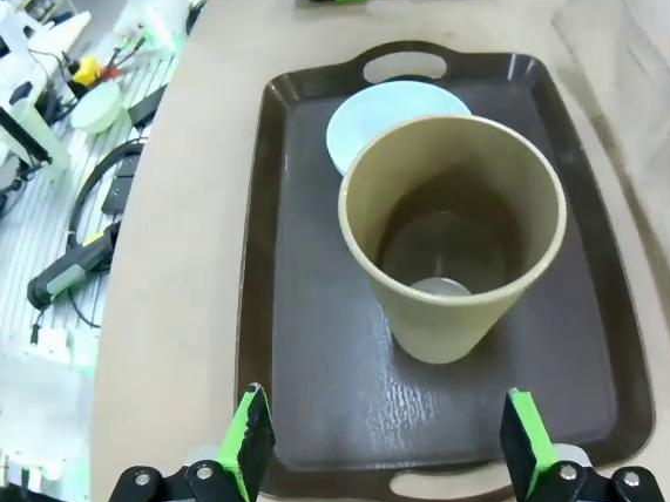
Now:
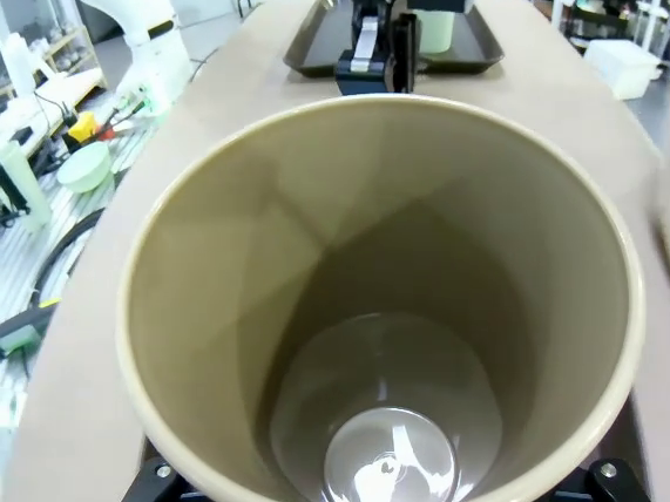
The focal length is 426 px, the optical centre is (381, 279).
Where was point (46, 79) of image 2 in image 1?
[33, 32]
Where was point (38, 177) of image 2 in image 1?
[50, 127]
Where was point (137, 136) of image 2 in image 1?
[142, 70]
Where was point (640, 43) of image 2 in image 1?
out of view
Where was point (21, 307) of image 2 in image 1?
[59, 251]
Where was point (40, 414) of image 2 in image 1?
[123, 336]
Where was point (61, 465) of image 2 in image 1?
[153, 375]
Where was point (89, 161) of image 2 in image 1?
[101, 102]
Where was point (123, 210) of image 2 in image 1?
[164, 143]
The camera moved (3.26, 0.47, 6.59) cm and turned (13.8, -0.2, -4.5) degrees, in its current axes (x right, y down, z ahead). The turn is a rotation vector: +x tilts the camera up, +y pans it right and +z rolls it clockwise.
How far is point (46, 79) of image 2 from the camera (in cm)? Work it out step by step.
In image 1: (33, 32)
Lens distortion: too large to triangulate
Estimated depth ≈ 88.5 cm
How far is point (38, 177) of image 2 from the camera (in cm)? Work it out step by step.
In image 1: (50, 127)
Lens distortion: too large to triangulate
Estimated depth ≈ 63.9 cm
